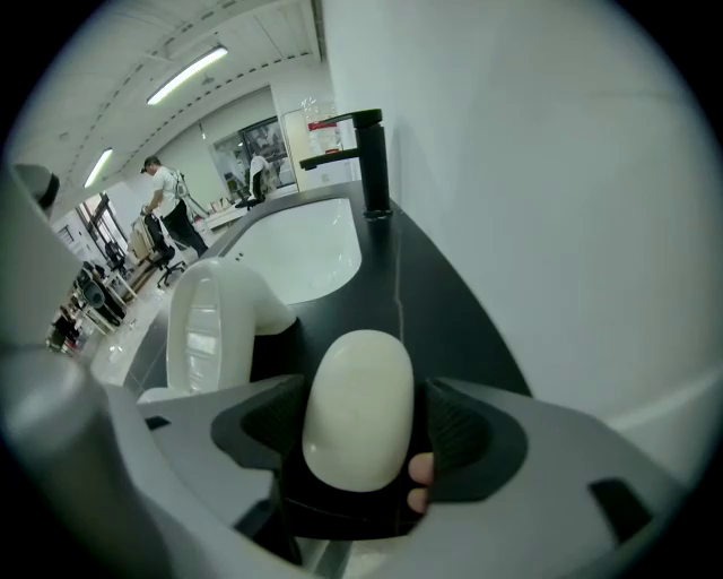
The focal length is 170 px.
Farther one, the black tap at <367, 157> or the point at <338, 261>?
point at <338, 261>

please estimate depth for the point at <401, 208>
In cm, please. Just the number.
31.2

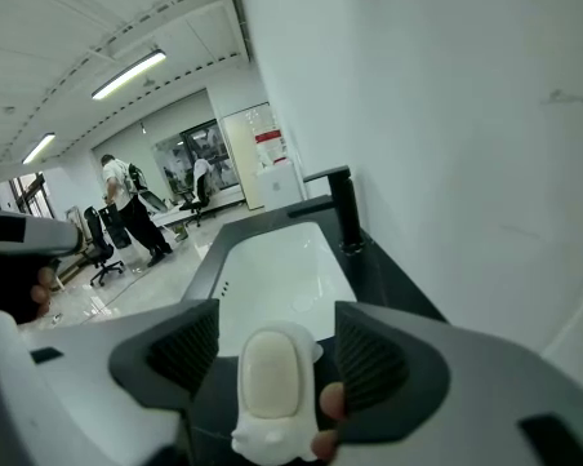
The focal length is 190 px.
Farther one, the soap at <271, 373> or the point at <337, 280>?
point at <337, 280>

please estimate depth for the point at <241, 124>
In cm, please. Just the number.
279.7

